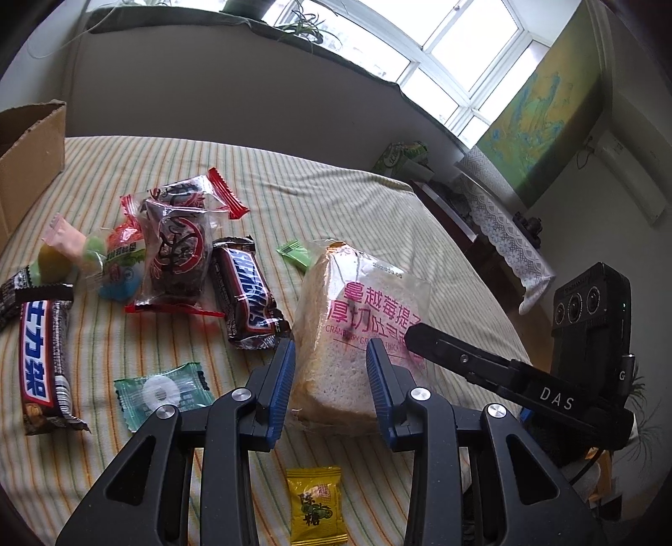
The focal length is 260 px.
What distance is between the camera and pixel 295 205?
252mm

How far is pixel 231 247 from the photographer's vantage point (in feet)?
0.529

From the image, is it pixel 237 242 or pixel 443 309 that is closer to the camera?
pixel 237 242

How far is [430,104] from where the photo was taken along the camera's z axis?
1.563 metres

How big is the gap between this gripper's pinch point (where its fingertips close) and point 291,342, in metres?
0.024

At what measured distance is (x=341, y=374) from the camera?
0.114 metres

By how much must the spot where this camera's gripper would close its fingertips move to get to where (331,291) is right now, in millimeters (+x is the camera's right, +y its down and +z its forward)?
(0, -28, 12)

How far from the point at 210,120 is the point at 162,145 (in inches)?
18.18

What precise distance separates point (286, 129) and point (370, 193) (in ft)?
1.585

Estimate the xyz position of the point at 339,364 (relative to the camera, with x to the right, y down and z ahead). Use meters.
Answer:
(0.004, 0.040, 0.117)

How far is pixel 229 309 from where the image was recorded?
0.133m

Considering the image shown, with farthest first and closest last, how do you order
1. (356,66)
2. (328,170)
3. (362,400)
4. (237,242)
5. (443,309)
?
1. (356,66)
2. (328,170)
3. (443,309)
4. (237,242)
5. (362,400)

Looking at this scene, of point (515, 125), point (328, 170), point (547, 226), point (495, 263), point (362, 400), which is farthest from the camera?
point (547, 226)

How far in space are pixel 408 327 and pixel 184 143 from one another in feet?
0.948

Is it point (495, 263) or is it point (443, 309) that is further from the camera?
point (495, 263)

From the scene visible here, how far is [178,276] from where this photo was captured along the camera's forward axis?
0.366ft

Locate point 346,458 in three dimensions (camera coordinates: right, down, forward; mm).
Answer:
(8, 99, 118)

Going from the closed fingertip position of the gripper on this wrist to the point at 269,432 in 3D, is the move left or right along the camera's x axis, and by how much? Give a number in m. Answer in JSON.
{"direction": "left", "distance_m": 0.019}

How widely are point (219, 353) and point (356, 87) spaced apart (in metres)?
0.813

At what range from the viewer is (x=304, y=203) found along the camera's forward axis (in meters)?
0.262

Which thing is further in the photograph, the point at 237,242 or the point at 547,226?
the point at 547,226

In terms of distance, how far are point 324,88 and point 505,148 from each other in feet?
3.474

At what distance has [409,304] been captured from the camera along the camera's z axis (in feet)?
0.549

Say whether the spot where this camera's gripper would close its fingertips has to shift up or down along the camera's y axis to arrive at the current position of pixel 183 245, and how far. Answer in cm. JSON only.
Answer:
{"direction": "up", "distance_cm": 5.2}

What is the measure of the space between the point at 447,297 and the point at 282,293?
206 millimetres

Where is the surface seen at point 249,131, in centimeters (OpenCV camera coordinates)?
(-23.2, -42.2, 62.6)

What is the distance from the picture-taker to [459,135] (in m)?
1.809
